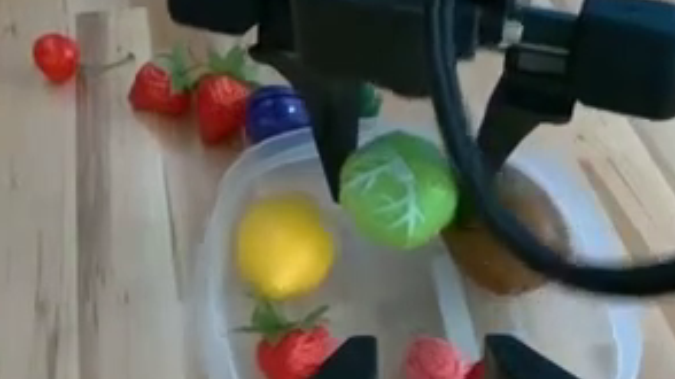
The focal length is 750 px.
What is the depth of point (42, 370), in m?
0.316
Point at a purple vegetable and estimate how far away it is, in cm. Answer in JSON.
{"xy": [276, 118], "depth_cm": 38.9}
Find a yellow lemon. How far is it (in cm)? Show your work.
Pixel: (281, 244)
Edges: (276, 196), (293, 295)
Size in pixels = sqrt((293 - 276)**2 + (295 - 196)**2) = 100 px
Physical size ~ 4.6 cm
Depth = focal length * physical size / size in pixels = 750 * 4.6 / 100 = 34.5 cm
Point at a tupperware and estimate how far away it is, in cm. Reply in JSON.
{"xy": [398, 295], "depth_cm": 35.4}
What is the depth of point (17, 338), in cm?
32.5
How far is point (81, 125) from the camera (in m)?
0.409
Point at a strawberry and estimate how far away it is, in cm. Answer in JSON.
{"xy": [297, 343], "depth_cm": 31.3}
